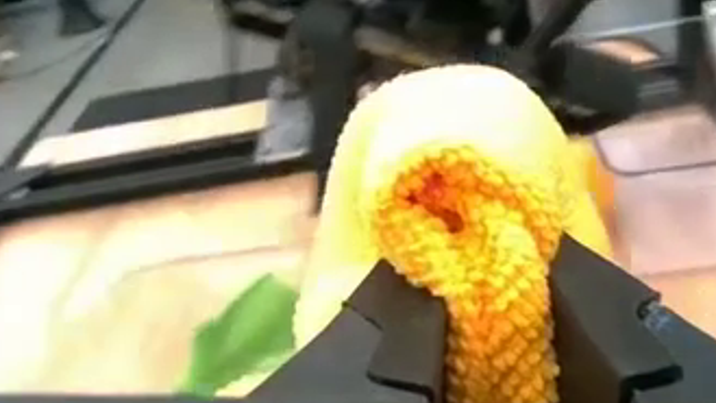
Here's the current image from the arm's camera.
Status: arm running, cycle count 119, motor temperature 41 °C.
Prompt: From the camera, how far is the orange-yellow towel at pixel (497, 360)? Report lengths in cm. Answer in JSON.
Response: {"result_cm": 8.1}

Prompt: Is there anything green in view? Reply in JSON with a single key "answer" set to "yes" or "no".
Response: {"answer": "yes"}

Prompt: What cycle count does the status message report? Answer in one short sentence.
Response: The reported cycle count is 119.

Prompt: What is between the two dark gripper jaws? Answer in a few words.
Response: Part of a yellow textured cloth

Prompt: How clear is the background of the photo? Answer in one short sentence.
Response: The background is blurry.

